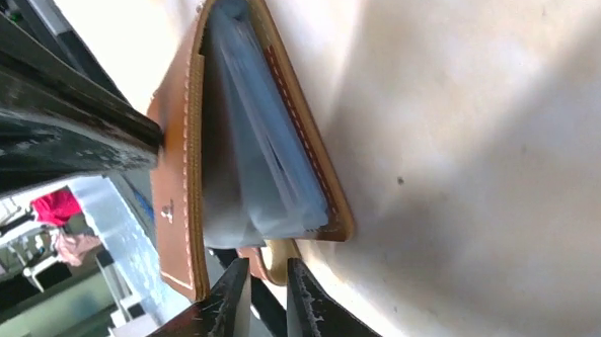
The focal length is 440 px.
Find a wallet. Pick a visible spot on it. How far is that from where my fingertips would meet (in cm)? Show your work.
Where the fingertips would meet: at (268, 267), depth ~ 14.9 cm
Wallet: at (248, 195), depth ~ 12.6 cm
Ahead = object depth - fingertip depth = 12.6 - 14.9 = -2.3 cm
Right of the fingertips ~ -0.5 cm
Down from the fingertips ~ -2.3 cm
Distance = sqrt(ahead**2 + right**2 + down**2) = sqrt((-2.3)**2 + (-0.5)**2 + (-2.3)**2) = 3.3 cm
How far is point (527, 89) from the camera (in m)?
0.07
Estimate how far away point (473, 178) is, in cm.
8.5
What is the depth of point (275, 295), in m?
0.21
